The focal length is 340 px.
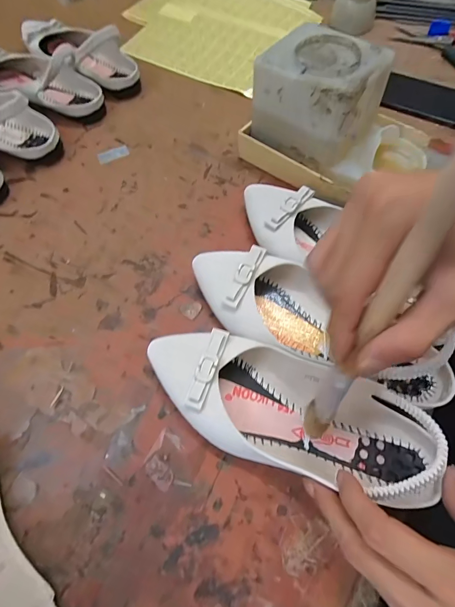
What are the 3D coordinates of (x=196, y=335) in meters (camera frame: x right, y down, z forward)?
(-0.028, 0.029, 0.311)

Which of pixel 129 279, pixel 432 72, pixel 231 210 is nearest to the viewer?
pixel 129 279

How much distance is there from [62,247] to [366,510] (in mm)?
381

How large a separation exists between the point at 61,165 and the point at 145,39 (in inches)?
11.89

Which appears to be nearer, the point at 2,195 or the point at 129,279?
the point at 129,279

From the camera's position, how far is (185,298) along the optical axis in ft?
1.19

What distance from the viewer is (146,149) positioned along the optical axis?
464mm

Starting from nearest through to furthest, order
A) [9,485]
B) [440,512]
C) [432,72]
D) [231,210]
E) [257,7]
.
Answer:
1. [440,512]
2. [9,485]
3. [231,210]
4. [432,72]
5. [257,7]

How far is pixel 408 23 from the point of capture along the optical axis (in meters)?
0.58

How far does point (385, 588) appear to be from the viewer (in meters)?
0.19

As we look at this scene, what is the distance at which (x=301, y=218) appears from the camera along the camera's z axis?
0.40 metres

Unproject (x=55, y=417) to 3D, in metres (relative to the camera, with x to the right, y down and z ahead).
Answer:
(-0.154, 0.103, 0.310)

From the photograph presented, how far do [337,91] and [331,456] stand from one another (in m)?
0.33

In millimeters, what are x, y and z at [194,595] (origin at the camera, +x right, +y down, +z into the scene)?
(-24, 212, 250)

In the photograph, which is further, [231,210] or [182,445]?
[231,210]

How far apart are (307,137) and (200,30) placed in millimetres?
376

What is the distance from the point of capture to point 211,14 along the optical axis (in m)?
0.60

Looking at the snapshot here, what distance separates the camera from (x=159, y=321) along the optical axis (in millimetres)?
351

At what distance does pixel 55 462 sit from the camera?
0.961ft

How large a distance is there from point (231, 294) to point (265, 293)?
5.0cm

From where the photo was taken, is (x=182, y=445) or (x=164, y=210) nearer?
(x=182, y=445)

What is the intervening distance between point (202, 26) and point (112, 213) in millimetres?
417

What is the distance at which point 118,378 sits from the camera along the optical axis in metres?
0.33
